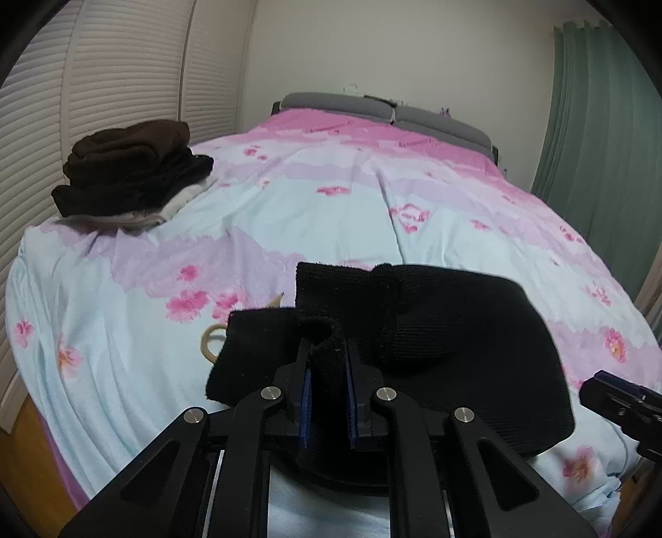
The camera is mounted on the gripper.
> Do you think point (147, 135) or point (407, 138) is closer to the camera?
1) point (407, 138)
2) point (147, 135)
2
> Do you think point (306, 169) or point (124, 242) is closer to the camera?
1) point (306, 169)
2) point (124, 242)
2
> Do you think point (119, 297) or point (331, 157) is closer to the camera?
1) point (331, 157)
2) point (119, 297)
2
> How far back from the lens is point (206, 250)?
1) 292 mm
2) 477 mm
1
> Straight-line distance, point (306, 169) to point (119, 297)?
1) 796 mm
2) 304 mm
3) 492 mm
3
